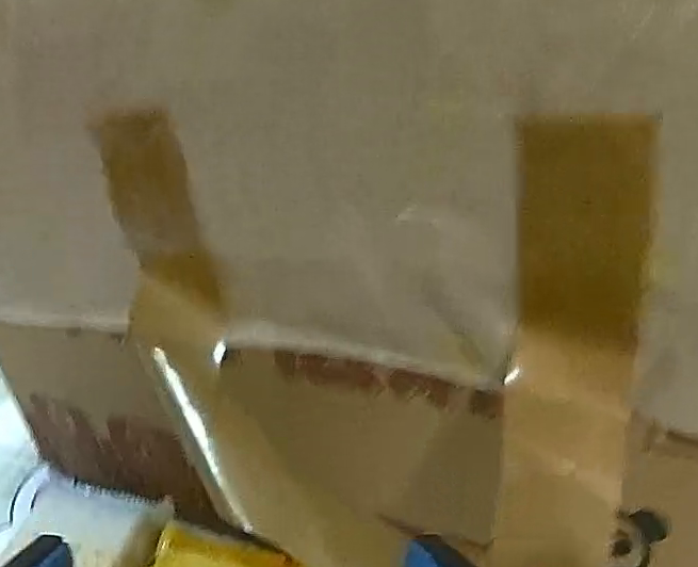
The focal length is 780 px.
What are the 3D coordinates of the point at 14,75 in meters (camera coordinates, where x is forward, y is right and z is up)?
(0.203, -0.091, 0.060)

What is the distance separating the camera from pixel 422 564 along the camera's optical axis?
0.380 feet

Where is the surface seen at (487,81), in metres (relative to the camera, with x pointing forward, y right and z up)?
(0.154, 0.028, 0.040)

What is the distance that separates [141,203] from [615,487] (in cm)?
14.1

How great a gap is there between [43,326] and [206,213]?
10.2cm

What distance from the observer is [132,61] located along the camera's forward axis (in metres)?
0.184

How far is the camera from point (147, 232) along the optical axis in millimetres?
216

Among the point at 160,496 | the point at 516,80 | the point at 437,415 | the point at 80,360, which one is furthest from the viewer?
the point at 160,496

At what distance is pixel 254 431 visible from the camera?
0.796 feet

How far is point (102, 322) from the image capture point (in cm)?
24.9

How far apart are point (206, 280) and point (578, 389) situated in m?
0.103

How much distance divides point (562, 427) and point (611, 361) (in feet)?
0.062

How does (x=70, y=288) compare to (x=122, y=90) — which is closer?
(x=122, y=90)

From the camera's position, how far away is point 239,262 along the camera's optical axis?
207mm

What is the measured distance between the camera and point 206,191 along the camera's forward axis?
199 mm

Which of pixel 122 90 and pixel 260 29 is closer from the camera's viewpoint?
pixel 260 29

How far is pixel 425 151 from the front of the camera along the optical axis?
0.552 ft
